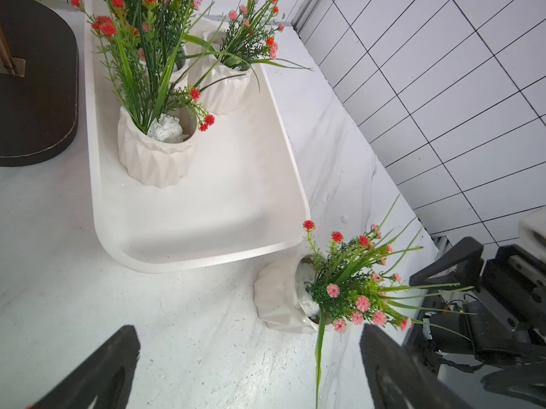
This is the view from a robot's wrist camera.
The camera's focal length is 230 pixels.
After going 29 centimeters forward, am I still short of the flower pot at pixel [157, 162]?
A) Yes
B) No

B)

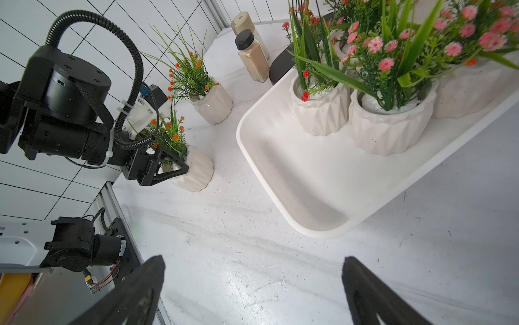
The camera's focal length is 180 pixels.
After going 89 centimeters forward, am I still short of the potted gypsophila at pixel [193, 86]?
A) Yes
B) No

B)

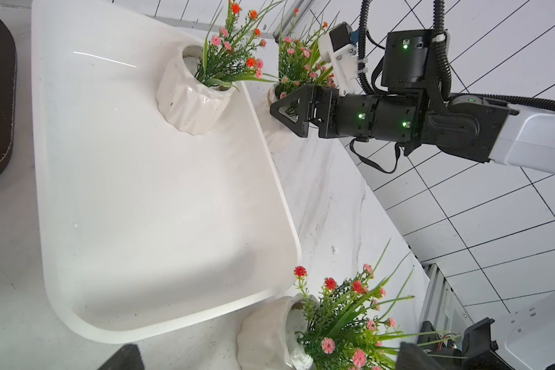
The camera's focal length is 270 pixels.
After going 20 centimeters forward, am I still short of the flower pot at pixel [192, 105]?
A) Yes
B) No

A)

